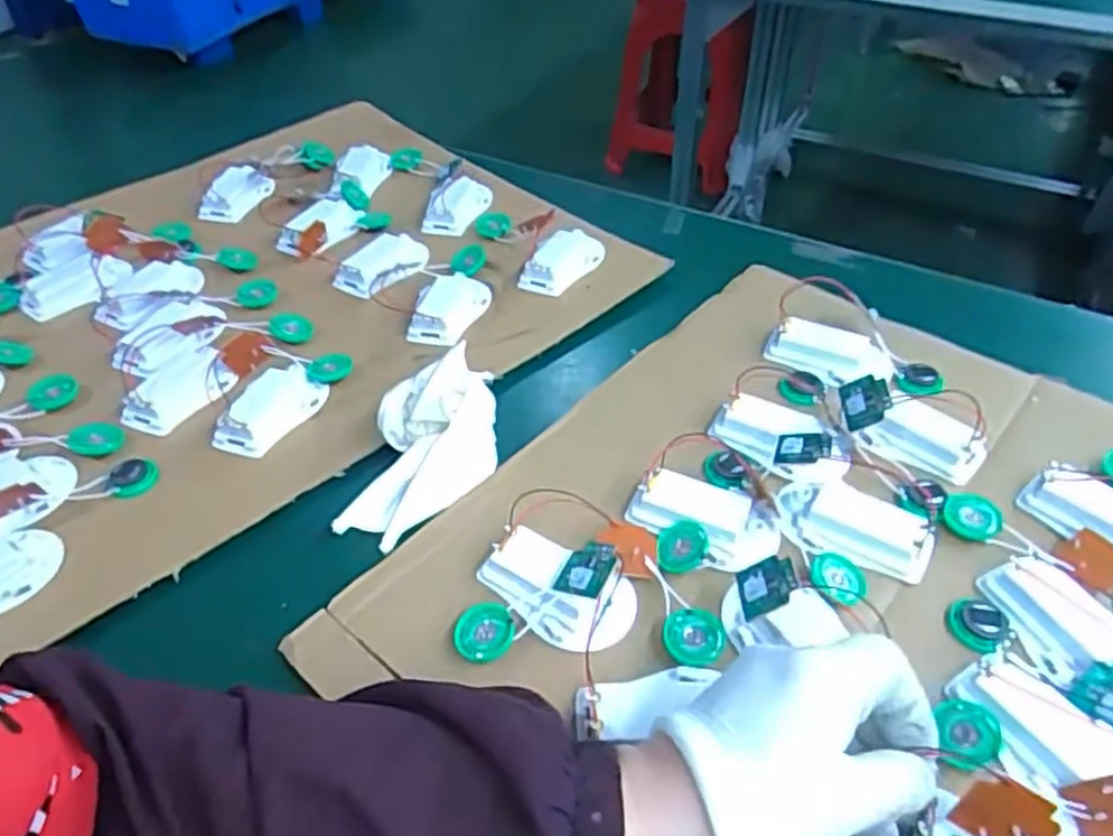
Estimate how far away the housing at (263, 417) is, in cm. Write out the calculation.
Opposite edges: (211, 446), (306, 369)
Actual size ≈ 7.6 cm
Size in pixels = sqrt((306 - 211)^2 + (446 - 369)^2) = 122 px
Focal length ≈ 780 px
Depth = focal length * actual size / size in pixels = 780 * 7.6 / 122 = 48.6 cm
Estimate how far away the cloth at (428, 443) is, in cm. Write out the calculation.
Opposite edges: (330, 526), (496, 400)
Actual size ≈ 11.9 cm
Size in pixels = sqrt((496 - 330)^2 + (526 - 400)^2) = 208 px
Depth = focal length * actual size / size in pixels = 780 * 11.9 / 208 = 44.6 cm
